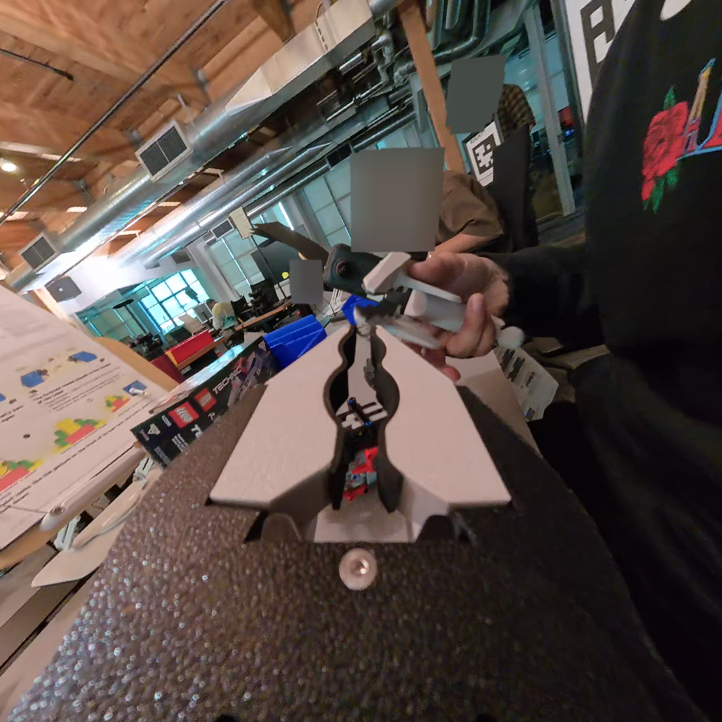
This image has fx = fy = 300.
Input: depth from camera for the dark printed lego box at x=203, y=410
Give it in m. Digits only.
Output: 0.475
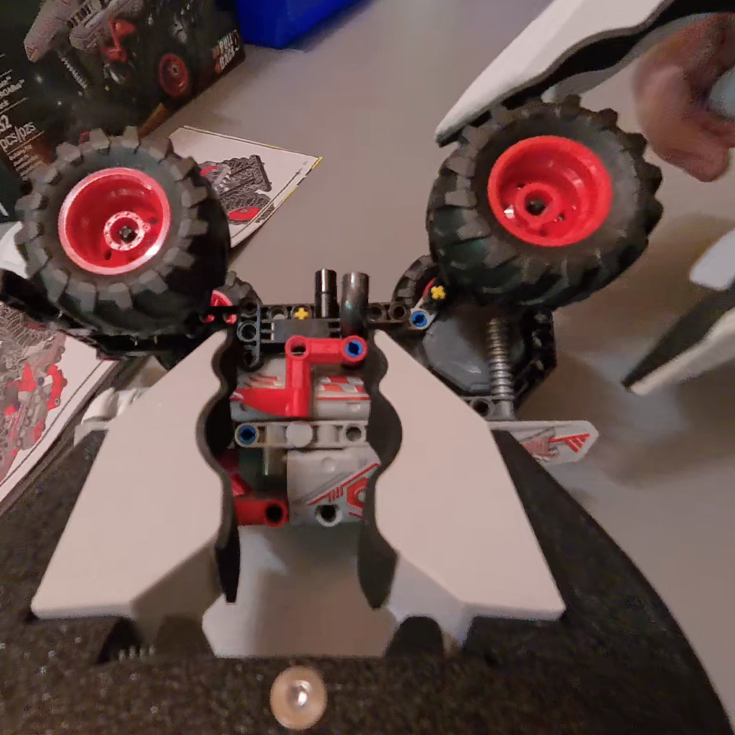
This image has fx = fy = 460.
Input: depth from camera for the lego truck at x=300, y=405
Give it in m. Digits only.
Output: 0.130
